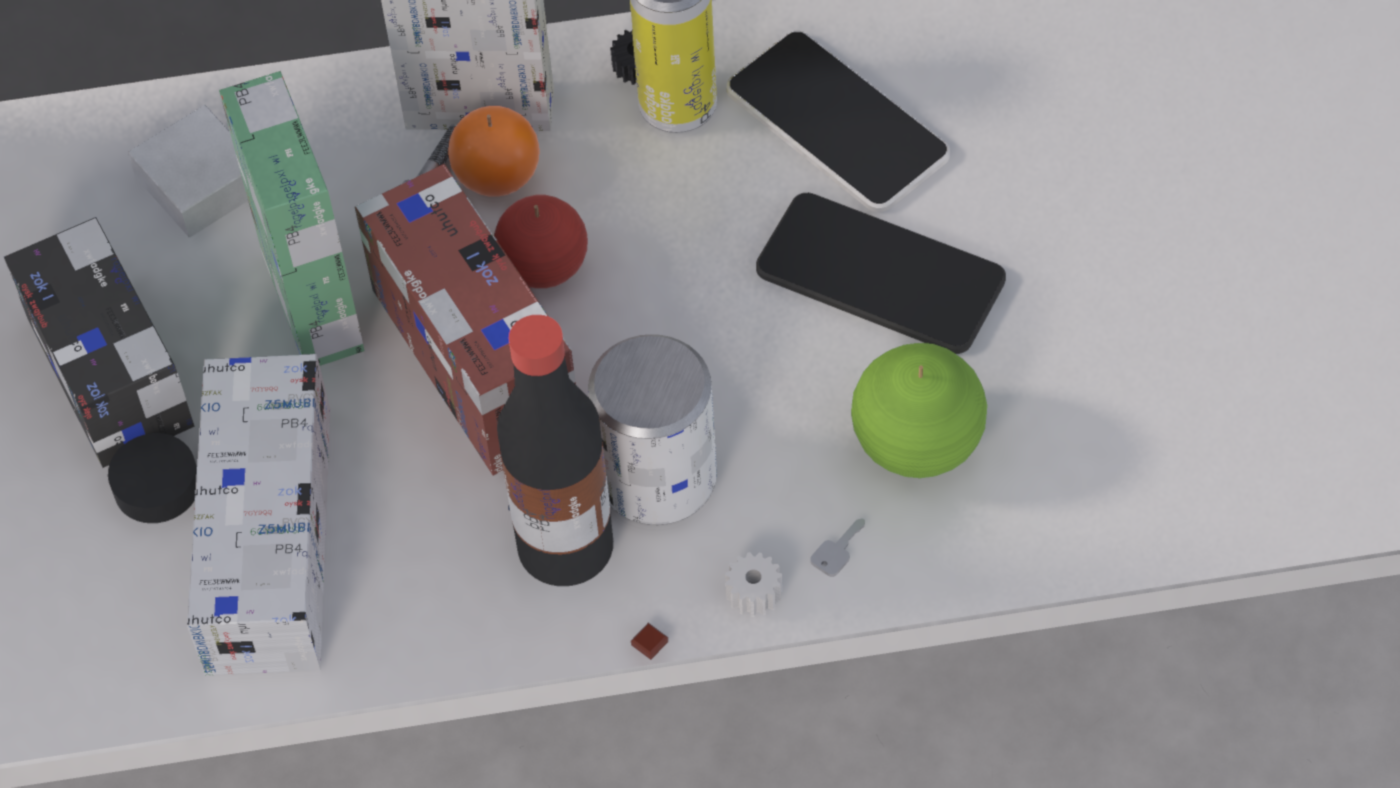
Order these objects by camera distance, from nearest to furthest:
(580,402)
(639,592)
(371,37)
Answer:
1. (580,402)
2. (639,592)
3. (371,37)

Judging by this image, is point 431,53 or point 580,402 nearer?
point 580,402

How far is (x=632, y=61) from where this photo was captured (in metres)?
2.108

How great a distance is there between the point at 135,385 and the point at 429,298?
0.189 m

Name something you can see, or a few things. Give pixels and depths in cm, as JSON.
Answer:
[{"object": "phone", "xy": [838, 121], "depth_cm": 208.5}, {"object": "can", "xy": [655, 428], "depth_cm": 183.8}]

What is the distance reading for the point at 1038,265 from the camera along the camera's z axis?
79.76 inches

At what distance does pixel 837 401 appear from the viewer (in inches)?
77.74

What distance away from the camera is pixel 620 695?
264.0cm

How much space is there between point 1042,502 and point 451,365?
1.231 ft

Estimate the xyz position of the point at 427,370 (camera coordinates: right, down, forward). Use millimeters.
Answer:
(-174, -15, 1988)

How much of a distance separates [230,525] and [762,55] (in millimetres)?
515

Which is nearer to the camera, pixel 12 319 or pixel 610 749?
pixel 12 319

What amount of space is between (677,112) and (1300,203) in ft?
1.363

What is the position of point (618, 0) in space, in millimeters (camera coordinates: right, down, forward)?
(-65, -314, 2483)

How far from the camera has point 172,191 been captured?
2047 millimetres

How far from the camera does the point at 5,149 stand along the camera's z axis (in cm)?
210.8

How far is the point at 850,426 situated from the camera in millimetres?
1964

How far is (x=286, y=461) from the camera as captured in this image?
1.888 meters
